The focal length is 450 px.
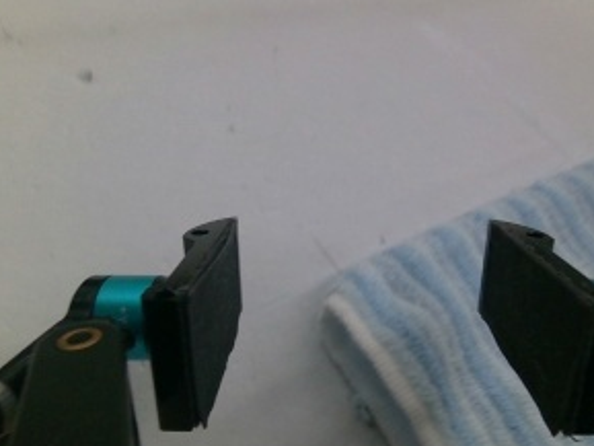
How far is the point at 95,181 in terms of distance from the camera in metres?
0.145

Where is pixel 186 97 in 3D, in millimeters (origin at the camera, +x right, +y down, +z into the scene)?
(-44, -49, 179)

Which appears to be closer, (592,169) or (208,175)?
(208,175)

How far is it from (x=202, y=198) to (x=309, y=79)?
3.44 inches

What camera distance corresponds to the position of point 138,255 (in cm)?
13.2

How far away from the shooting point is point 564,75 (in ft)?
0.877

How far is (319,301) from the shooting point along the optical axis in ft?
0.442

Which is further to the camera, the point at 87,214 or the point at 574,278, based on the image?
the point at 87,214

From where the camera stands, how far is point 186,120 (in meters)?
0.171

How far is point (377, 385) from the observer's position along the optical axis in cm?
11.6

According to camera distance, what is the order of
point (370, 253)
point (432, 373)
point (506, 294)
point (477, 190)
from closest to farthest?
point (506, 294)
point (432, 373)
point (370, 253)
point (477, 190)

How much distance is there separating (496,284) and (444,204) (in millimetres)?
82

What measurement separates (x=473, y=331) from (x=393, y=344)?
2.3cm

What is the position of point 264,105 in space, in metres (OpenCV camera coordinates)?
(-0.013, -0.048, 0.186)

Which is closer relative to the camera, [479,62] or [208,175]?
[208,175]

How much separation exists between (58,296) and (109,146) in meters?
0.057

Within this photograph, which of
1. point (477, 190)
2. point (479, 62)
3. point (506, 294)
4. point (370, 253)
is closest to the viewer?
point (506, 294)

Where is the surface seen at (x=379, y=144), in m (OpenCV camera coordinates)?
(0.035, -0.033, 0.186)

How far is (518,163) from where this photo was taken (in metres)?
0.200

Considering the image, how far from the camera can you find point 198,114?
174 mm

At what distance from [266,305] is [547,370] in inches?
3.03

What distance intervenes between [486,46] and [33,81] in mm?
239

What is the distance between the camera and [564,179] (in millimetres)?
180
